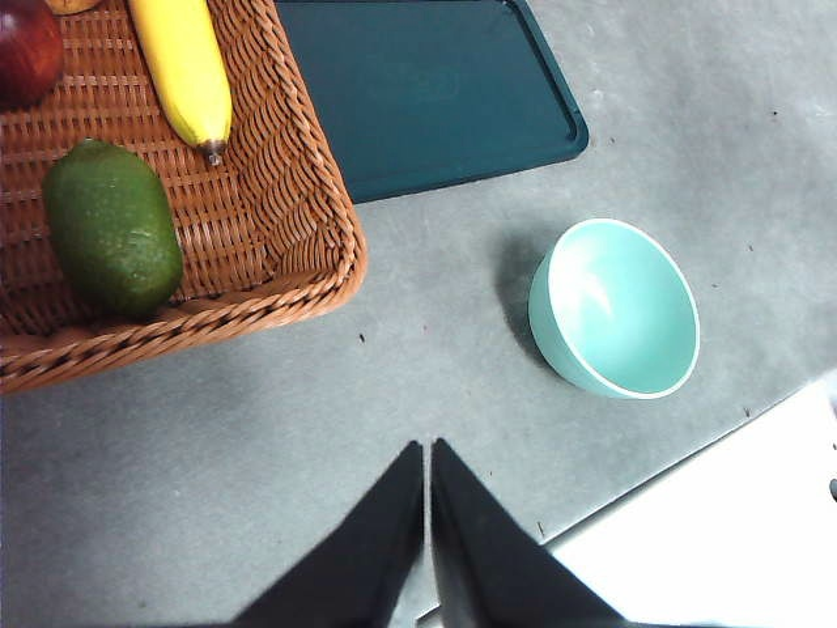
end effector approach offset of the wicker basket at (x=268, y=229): 23 cm
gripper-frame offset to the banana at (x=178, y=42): left: 13 cm, then up: 9 cm, then forward: 23 cm
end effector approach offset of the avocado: 15 cm
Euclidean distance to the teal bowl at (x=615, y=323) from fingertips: 34 cm
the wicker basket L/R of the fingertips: left
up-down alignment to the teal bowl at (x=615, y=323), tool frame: down: 9 cm
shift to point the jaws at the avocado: left: 14 cm, then up: 1 cm
